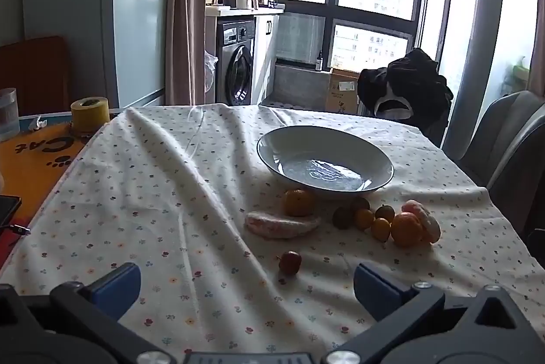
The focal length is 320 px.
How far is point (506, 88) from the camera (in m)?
1.078
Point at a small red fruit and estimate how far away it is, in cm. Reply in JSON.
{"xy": [291, 262], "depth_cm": 30.8}
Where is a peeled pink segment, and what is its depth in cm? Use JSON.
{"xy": [281, 225], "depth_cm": 35.0}
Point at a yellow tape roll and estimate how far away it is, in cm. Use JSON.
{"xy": [90, 113], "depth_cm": 56.7}
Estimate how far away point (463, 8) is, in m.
1.322
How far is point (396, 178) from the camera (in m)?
0.495
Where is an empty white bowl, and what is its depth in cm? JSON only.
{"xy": [379, 170], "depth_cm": 46.3}
